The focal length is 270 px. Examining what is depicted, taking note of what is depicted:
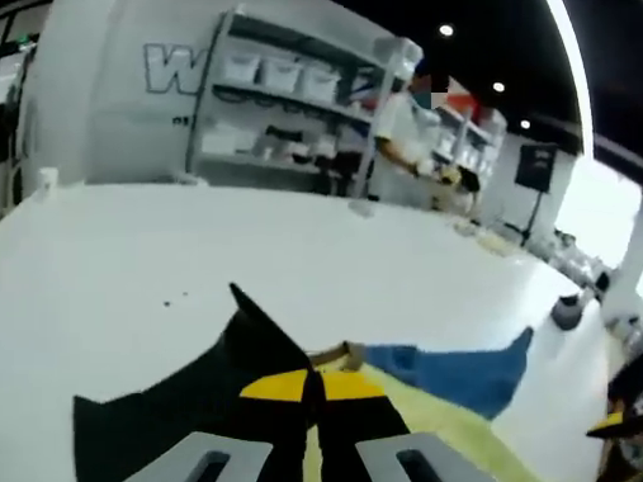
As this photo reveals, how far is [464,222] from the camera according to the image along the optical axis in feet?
4.941

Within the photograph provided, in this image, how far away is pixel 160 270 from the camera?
364 mm

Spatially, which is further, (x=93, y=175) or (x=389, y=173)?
(x=389, y=173)

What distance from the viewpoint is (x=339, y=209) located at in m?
0.947

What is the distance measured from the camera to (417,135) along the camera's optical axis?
4.611 feet

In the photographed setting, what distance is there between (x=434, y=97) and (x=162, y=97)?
84.63 inches

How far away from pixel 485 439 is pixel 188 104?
267.1cm

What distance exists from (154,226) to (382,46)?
296.4cm

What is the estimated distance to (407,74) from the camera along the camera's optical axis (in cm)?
225.1

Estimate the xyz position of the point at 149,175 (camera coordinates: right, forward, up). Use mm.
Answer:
(-841, 1098, 330)

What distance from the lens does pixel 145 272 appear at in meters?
0.348

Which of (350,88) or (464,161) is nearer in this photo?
(350,88)

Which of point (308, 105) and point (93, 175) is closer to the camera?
point (93, 175)

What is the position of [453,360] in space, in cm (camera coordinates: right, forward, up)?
(20.1, 34.2, -17.8)

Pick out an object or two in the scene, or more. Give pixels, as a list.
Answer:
- black sleeve [201, 391]

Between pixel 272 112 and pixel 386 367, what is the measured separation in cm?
262.1

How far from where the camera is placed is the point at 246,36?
1.845 metres

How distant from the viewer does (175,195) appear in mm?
682
